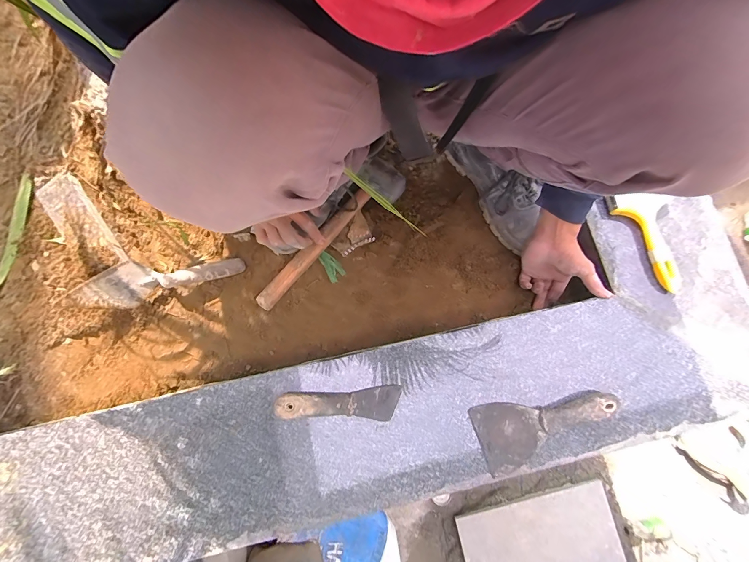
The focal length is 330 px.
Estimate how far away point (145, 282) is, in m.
0.531
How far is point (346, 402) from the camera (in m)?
0.452
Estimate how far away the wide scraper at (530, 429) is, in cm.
46.1
